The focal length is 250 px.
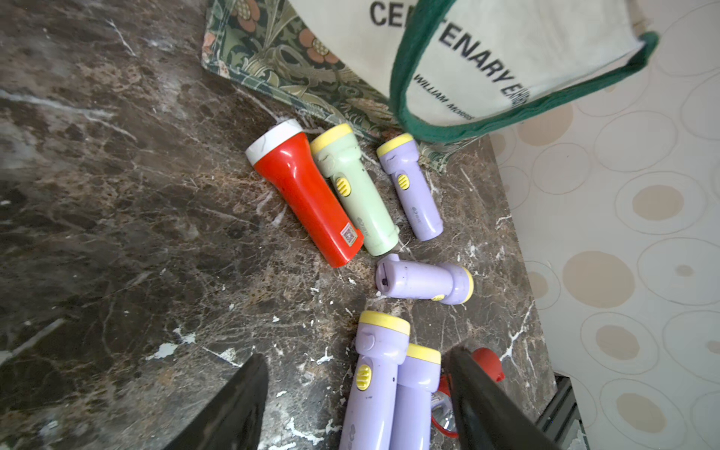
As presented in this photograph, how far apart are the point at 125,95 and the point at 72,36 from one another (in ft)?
0.132

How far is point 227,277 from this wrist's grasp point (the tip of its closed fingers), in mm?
126

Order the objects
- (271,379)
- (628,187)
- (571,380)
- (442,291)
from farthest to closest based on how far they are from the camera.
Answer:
(571,380), (628,187), (442,291), (271,379)

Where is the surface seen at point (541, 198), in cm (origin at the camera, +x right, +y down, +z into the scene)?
(42.2, -5.7, 57.3)

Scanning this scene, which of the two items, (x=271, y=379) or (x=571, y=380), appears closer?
(x=271, y=379)

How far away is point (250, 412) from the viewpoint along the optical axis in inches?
3.17

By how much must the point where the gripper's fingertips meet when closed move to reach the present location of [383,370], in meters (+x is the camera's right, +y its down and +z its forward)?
(0.021, 0.057, 0.104)

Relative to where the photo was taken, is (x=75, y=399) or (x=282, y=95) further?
(x=282, y=95)

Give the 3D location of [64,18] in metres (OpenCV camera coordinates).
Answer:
(-0.184, -0.122, 0.159)

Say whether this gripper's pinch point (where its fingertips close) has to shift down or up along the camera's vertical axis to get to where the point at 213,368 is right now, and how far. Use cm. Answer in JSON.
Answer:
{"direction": "down", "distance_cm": 3.6}

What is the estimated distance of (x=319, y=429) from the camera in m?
0.194

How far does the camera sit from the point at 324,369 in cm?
20.7

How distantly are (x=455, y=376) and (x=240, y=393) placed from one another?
70 millimetres

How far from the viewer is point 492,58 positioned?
156 millimetres

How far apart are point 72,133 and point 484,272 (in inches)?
18.83

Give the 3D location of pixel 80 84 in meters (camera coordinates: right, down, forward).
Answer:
(-0.171, -0.081, 0.155)

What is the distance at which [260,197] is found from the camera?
210mm

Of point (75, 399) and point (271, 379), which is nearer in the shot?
point (75, 399)

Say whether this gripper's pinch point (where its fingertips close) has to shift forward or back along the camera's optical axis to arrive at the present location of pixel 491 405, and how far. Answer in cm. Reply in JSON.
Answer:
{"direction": "back", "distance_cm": 2.7}

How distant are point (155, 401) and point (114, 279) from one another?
2.72 inches

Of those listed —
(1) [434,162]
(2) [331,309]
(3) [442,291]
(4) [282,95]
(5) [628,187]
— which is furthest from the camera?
(5) [628,187]

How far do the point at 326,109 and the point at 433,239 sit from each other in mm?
210

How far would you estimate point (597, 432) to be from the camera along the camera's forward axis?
492 mm

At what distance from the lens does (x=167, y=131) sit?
0.587 feet

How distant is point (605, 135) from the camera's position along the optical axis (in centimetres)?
49.4

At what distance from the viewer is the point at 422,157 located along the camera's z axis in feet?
1.239

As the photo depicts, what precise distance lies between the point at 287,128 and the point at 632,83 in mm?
655
